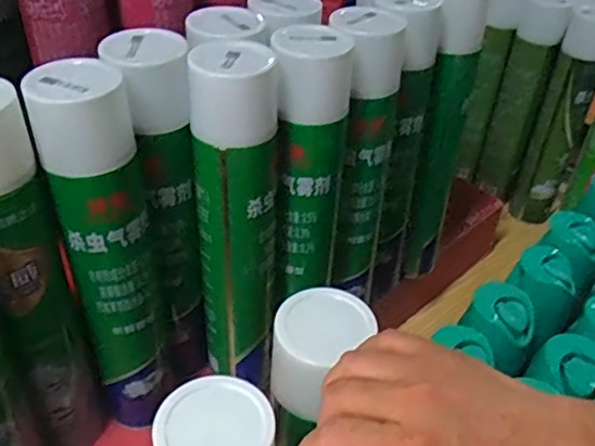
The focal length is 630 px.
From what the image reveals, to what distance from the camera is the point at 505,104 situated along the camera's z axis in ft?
3.24

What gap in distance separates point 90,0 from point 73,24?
0.080ft

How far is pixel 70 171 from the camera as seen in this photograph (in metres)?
0.41

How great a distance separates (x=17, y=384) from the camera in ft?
1.61

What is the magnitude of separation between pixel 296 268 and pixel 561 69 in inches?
21.91

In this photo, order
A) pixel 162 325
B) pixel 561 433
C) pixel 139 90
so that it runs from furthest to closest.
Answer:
pixel 162 325 → pixel 139 90 → pixel 561 433

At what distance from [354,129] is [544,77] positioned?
0.51m

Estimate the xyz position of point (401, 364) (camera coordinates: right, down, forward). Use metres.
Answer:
(0.050, 0.068, 0.303)

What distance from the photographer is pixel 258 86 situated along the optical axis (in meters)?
0.44

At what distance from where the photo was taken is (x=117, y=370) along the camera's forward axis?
0.56m

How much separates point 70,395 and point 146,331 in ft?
0.29

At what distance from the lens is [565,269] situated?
537mm

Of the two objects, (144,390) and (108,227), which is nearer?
(108,227)

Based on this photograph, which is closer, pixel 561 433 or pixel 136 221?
pixel 561 433

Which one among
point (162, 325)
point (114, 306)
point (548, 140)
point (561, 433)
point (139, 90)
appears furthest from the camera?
point (548, 140)

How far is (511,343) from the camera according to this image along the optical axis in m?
0.48

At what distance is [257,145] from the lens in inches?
18.42

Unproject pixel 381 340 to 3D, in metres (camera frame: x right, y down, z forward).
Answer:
(0.043, 0.060, 0.323)

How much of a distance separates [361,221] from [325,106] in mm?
152

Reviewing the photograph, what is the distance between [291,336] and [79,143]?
184 millimetres

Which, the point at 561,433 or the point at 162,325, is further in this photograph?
the point at 162,325

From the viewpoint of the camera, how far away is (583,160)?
93.3cm

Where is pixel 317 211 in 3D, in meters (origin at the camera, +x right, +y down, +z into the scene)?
(0.017, -0.010, 0.543)
